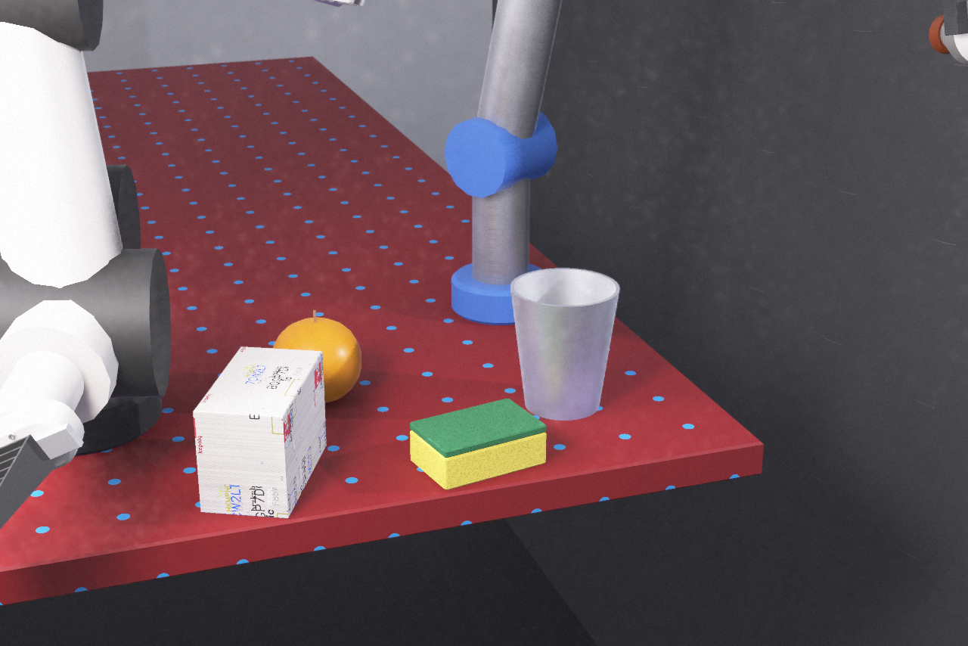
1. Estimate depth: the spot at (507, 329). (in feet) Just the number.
4.7
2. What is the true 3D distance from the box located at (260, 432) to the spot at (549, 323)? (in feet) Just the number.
0.9
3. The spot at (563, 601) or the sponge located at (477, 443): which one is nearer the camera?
sponge located at (477, 443)
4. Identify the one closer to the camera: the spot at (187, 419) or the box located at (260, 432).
box located at (260, 432)
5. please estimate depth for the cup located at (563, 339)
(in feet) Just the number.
3.9
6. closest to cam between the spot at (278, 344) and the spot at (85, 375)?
spot at (85, 375)
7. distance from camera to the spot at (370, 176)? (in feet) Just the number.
6.2
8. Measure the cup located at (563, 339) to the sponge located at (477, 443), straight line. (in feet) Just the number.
0.4
